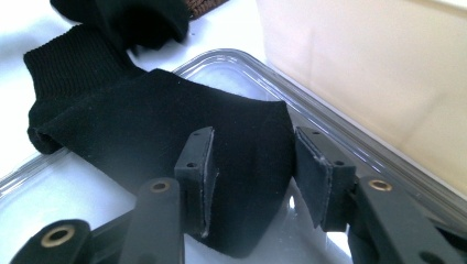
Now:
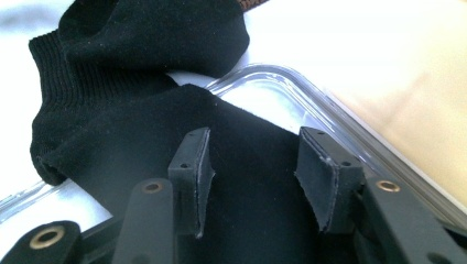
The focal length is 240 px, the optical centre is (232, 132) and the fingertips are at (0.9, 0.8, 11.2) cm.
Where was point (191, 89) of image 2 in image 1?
[158, 74]
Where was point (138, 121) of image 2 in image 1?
[116, 102]
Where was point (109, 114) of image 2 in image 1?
[92, 98]
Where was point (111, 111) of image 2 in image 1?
[94, 96]
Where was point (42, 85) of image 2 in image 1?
[35, 87]
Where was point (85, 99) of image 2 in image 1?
[72, 92]
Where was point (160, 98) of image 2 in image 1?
[134, 83]
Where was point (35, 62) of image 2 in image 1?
[29, 71]
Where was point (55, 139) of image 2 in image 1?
[48, 119]
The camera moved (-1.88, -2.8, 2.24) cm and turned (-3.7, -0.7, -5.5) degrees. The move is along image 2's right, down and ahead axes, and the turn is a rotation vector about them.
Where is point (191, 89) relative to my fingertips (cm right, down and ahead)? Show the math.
In image 1: (158, 74)
Lens distortion: small
Corrected for the turn = (158, 74) rotated by (3.7, 0.7, 5.5) degrees = (167, 51)
Shift in y = 51 − 89 = -38 px
Pixels from centre = 51 − 132 = -81 px
Depth = (focal length × move down − pixels from centre × move ahead) / shift = (240 × (-2.8) − (-81) × 2.24) / (-38) = (-672 − (-181.44)) / (-38) = -490.56 / (-38) = 12.9 cm
Right of the camera = (x − centre x) × depth / focal length = (191 − 232) × 12.9 / 240 = -2.2 cm
Down from the camera = (y − centre y) × depth / focal length = (89 − 132) × 12.9 / 240 = -2.3 cm
From the fingertips = (right, down, depth) − fingertips = (-2.2, -2.3, 12.9) − (0.9, 0.8, 11.2) = (-3.1, -3.1, 1.7) cm
Is that point where the fingertips would close? no
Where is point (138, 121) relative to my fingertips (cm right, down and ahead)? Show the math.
In image 1: (116, 102)
Lens distortion: small
Corrected for the turn = (116, 102) rotated by (3.7, 0.7, 5.5) degrees = (122, 75)
Shift in y = 75 − 121 = -46 px
Pixels from centre = 75 − 132 = -57 px
Depth = (focal length × move down − pixels from centre × move ahead) / shift = (240 × (-2.8) − (-57) × 2.24) / (-46) = (-672 − (-127.68)) / (-46) = -544.32 / (-46) = 11.8 cm
Right of the camera = (x − centre x) × depth / focal length = (138 − 232) × 11.8 / 240 = -4.6 cm
Down from the camera = (y − centre y) × depth / focal length = (121 − 132) × 11.8 / 240 = -0.5 cm
From the fingertips = (right, down, depth) − fingertips = (-4.6, -0.5, 11.8) − (0.9, 0.8, 11.2) = (-5.5, -1.3, 0.6) cm
Is that point where the fingertips would close? no
